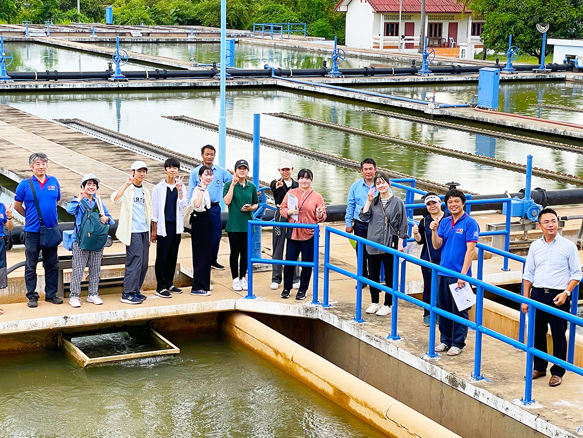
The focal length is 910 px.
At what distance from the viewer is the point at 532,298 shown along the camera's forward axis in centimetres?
676

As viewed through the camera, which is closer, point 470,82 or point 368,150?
point 368,150

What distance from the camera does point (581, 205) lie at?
535 inches

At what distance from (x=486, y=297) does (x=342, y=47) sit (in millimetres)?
39248

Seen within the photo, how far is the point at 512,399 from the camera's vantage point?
648 centimetres

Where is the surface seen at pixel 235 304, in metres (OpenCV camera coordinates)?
(-0.53, 0.82, 8.72)

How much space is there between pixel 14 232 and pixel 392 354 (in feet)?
13.4

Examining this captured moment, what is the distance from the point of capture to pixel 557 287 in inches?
259

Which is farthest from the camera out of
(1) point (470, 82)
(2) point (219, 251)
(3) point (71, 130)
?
(1) point (470, 82)

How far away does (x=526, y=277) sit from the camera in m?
6.74

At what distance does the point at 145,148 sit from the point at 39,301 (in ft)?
33.8

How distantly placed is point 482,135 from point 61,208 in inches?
466

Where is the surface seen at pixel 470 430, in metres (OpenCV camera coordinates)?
(1.34, 1.59, 6.84)

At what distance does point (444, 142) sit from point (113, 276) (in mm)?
12570

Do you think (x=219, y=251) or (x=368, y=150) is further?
(x=368, y=150)

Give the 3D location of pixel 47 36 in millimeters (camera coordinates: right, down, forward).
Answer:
(-12854, -9591, 47777)

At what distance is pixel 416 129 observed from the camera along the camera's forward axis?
22336mm

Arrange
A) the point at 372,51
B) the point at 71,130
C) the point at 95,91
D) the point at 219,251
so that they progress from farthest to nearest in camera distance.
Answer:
the point at 372,51 > the point at 95,91 > the point at 71,130 > the point at 219,251

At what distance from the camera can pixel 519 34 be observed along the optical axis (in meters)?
40.6

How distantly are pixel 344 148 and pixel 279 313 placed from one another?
1121 cm

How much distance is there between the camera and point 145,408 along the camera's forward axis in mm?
7371

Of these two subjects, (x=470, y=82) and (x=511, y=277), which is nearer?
(x=511, y=277)

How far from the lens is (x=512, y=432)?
6.43m
